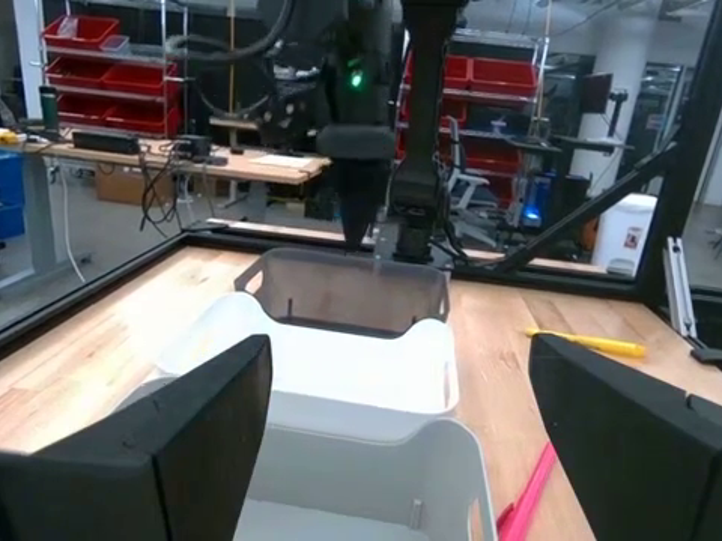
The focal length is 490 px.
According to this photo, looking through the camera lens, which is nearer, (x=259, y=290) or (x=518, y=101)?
(x=259, y=290)

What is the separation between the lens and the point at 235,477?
8.4 cm

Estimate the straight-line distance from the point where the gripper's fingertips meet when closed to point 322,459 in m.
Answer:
0.206

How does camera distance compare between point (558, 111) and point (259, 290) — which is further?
point (558, 111)

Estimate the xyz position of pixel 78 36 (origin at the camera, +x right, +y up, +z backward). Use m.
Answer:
(-2.629, 2.180, -4.520)

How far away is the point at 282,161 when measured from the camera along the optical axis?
225.1 centimetres

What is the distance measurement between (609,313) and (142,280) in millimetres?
644

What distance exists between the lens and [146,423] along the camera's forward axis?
65 millimetres

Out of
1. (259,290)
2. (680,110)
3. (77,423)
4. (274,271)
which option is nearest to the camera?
(77,423)

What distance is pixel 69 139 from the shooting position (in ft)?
7.224

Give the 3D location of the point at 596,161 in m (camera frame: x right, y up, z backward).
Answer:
(1.896, 0.878, -3.908)

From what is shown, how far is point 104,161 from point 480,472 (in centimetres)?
218.3

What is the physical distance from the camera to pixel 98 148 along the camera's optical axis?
2.050 meters

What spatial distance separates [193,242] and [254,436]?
2.443 ft

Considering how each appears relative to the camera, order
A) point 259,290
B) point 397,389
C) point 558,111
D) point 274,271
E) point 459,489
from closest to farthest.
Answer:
point 459,489 < point 397,389 < point 259,290 < point 274,271 < point 558,111

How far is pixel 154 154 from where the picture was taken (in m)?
2.028

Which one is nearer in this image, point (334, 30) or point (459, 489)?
point (459, 489)

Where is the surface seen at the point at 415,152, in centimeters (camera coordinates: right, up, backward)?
(7.9, 17.0, -70.3)

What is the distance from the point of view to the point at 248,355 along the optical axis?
9.2 centimetres

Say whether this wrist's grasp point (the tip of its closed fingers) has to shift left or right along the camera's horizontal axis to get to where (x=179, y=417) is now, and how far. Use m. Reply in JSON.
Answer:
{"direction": "left", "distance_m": 0.036}

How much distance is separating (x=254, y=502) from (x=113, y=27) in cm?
535.0

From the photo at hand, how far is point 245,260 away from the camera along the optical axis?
0.750 meters

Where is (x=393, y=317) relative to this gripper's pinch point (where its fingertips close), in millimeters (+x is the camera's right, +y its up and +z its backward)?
(27, -34, -451)

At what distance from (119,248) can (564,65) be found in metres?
4.089

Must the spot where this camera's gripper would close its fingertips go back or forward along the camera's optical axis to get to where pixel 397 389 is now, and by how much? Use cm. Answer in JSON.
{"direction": "forward", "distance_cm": 22.4}

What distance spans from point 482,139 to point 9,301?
3.623m

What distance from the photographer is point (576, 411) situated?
3.45 inches
